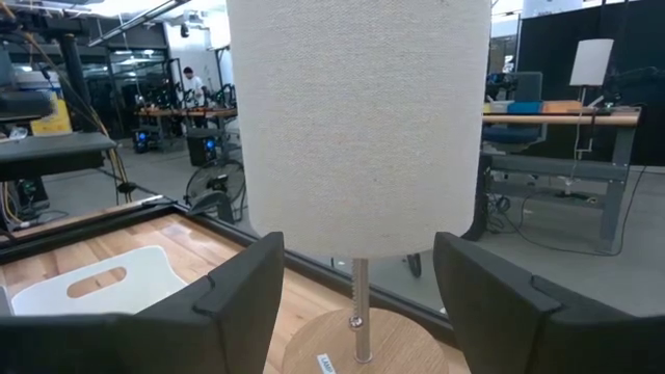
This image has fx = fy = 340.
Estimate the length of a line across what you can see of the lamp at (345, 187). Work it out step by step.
Physical size ≈ 13.4 cm
Edge pixels: (247, 187), (474, 187)
Size in the image = 474 − 247 = 227 px
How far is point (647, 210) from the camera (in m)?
2.343
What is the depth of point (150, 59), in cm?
458.7
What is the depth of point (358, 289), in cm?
25.1
